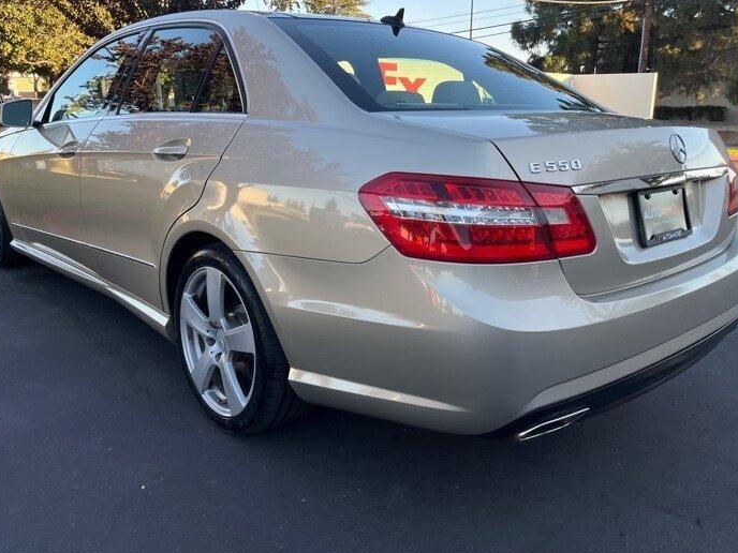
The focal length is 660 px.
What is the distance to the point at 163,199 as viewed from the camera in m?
2.83

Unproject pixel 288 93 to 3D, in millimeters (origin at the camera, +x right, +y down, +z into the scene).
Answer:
(-300, -679, 2432)

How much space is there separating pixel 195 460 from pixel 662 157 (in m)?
2.08

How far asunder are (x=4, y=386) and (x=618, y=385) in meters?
2.84

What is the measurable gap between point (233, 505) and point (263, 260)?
0.87 meters

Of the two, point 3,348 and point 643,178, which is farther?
point 3,348

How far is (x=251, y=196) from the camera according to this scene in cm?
236

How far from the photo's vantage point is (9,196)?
182 inches

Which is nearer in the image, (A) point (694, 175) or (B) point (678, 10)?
(A) point (694, 175)

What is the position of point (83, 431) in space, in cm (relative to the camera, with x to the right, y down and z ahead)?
(-122, 66, 285)

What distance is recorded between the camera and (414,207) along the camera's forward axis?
6.24 ft

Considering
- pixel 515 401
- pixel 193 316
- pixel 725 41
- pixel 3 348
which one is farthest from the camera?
pixel 725 41

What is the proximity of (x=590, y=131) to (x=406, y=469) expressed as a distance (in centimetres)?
143

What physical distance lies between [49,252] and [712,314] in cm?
378

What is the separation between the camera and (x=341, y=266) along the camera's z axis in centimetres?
206

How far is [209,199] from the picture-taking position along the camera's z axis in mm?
2549

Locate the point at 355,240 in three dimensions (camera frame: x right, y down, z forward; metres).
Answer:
(-0.04, -0.11, 2.01)

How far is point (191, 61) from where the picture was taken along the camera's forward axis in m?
3.02

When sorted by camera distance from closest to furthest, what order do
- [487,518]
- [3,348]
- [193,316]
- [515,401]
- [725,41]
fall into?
[515,401] → [487,518] → [193,316] → [3,348] → [725,41]

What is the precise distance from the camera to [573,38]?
35317 mm

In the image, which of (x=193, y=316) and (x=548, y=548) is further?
(x=193, y=316)

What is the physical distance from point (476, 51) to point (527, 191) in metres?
1.70

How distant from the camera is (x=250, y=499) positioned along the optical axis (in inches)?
93.6
